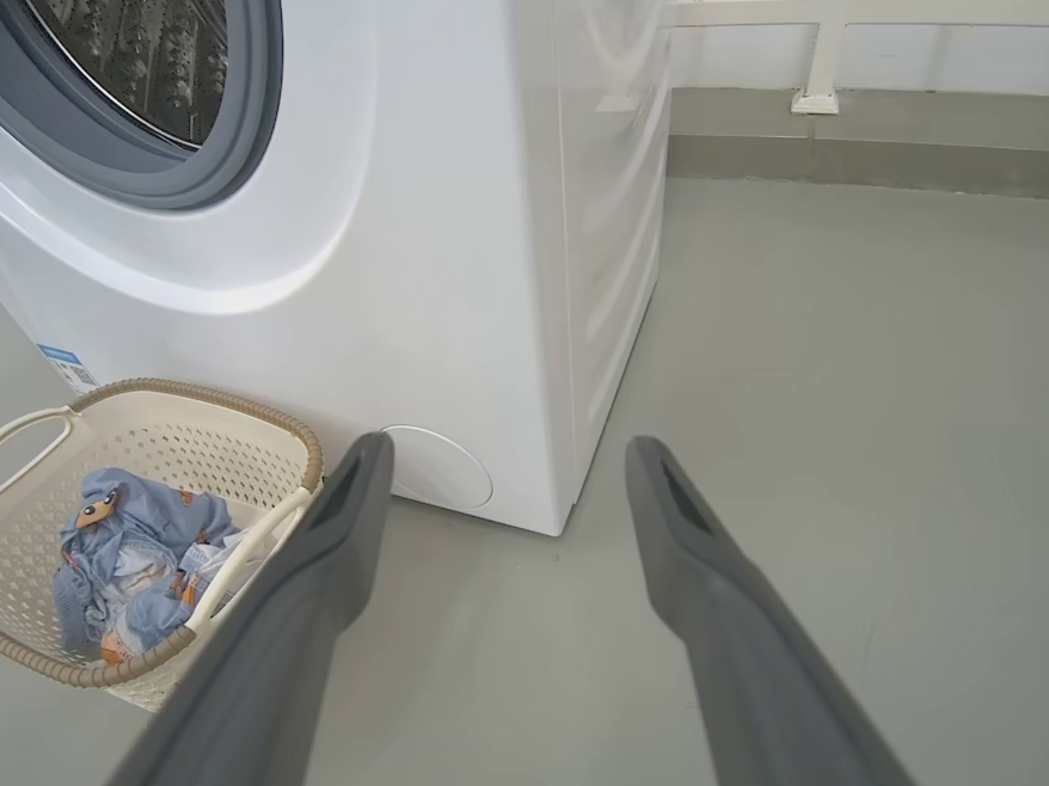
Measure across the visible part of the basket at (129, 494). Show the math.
Real size ≈ 23.2 cm
Endpoints: (11, 658), (207, 388)
Apparent size = sqrt((207 - 11)^2 + (658 - 388)^2) = 334 px
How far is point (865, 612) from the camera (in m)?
0.411
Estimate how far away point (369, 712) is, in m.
0.413
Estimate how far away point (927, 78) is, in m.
0.895
